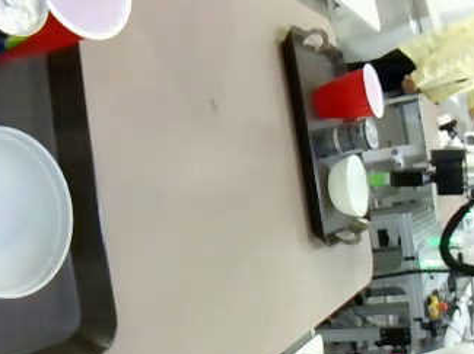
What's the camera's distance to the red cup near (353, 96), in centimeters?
The camera is 94.4 cm from the red cup near (353, 96).
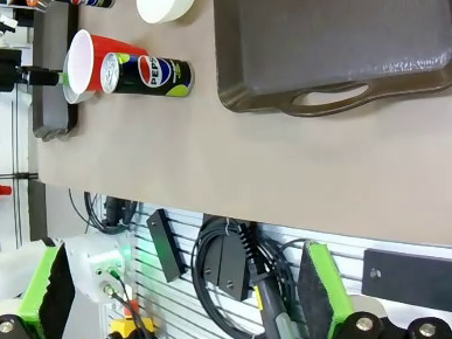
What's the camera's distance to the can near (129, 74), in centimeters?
The camera is 51.0 cm from the can near (129, 74).
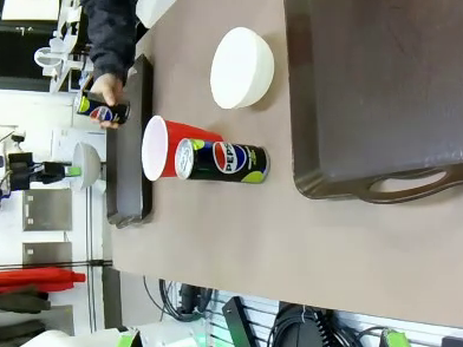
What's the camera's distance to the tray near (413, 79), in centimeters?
The camera is 37.3 cm from the tray near (413, 79).
